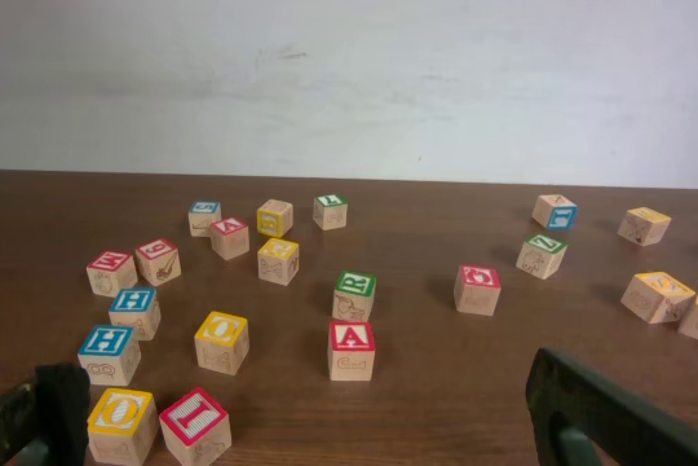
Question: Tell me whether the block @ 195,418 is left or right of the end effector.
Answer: Left, judging by the image.

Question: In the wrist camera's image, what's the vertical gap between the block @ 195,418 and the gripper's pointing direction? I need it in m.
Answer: Estimate: 0.131m down.

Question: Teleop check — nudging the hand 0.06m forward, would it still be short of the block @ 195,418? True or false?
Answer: True

